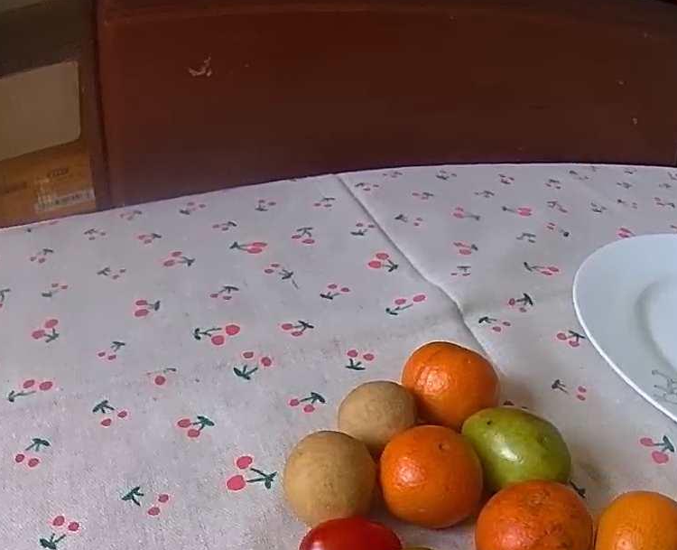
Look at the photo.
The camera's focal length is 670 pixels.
So how far away from us is the cabinet near (x=391, y=50) in this picture? Tell me briefly. Answer: Its depth is about 414mm.
How far from the camera would you say the surface at (x=93, y=92) is? Tell me briefly. Answer: Its depth is about 393mm.
From where the camera sits, does the surface at (x=96, y=147) lie nearer than the surface at (x=19, y=519)? Answer: No.
At what distance from the camera does the surface at (x=479, y=437) appear? Tell me briefly. Answer: 188mm, roughly.
Which is closer to where the photo was taken from, the surface at (x=649, y=119) or the surface at (x=188, y=276)? Tell me briefly. Answer: The surface at (x=188, y=276), by the look of it.
From this vantage point, how far off is the surface at (x=530, y=45)? Tell me briefly. Answer: Close to 430mm.
